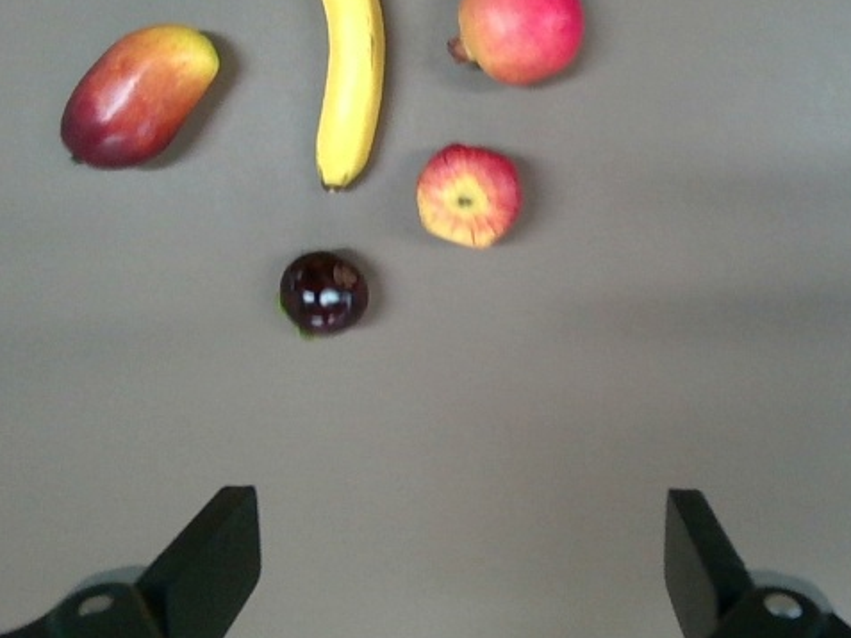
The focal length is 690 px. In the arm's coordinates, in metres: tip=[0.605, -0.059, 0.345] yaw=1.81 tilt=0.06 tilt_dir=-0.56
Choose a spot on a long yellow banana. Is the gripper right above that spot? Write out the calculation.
Long yellow banana: pixel (348, 43)
Going straight down, the gripper lands at: (512, 286)
Offset right in the image ≈ -0.102 m
Offset up in the image ≈ 0.169 m
Image right, in the arm's axes = (cos(yaw), sin(yaw)) = (cos(1.81), sin(1.81)) = (-0.237, 0.972)
Image up, in the arm's axes = (-sin(yaw), cos(yaw)) = (-0.972, -0.237)
Move = offset right × image right + offset up × image up = -0.102 × (-0.237, 0.972) + 0.169 × (-0.972, -0.237) = (-0.140, -0.139) m
Target = tip + move = (0.605, -0.059) + (-0.140, -0.139) = (0.465, -0.198) m
Distance to move = √((-0.140)² + (-0.139)²) = 0.197 m
Lined up (within 0.02 m)? 0.197 ≥ 0.02, so no
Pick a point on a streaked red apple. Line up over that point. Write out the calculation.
Streaked red apple: pixel (470, 196)
Going straight down, the gripper lands at: (512, 286)
Offset right in the image ≈ -0.023 m
Offset up in the image ≈ 0.069 m
Image right, in the arm's axes = (cos(yaw), sin(yaw)) = (cos(1.81), sin(1.81)) = (-0.237, 0.972)
Image up, in the arm's axes = (-sin(yaw), cos(yaw)) = (-0.972, -0.237)
Move = offset right × image right + offset up × image up = -0.023 × (-0.237, 0.972) + 0.069 × (-0.972, -0.237) = (-0.062, -0.039) m
Target = tip + move = (0.605, -0.059) + (-0.062, -0.039) = (0.543, -0.098) m
Distance to move = √((-0.062)² + (-0.039)²) = 0.073 m
Lined up already (within 0.02 m)? 0.073 ≥ 0.02, so no
